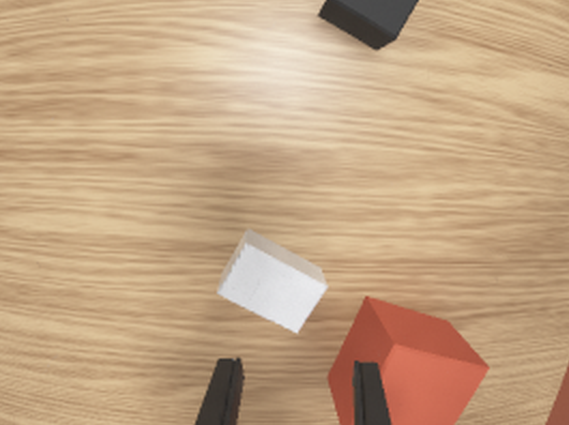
[INFO] the point at (263, 215) ↔ the block seen at (271, 282) distance (cm): 3.6
[INFO] the cube seen at (411, 372) vs the point at (22, 217) farther: point at (22, 217)
[INFO] farther of the point at (514, 415) and the point at (263, 215): point at (514, 415)
[INFO] the point at (41, 185) observed depth (cm): 19.6
[INFO] 3D dist the cube seen at (411, 372) to the point at (376, 59) (cm): 14.7
[INFO] the block seen at (271, 282) camera distance (cm): 18.5
[INFO] straight-line distance the point at (514, 415) to the point at (97, 389) (cm): 28.2
[INFO] camera distance the point at (97, 389) minus the point at (376, 59) (cm): 3.2
